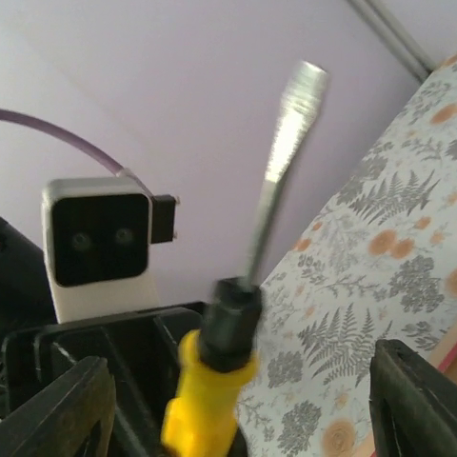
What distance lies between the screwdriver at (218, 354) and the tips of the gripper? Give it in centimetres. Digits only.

0.8

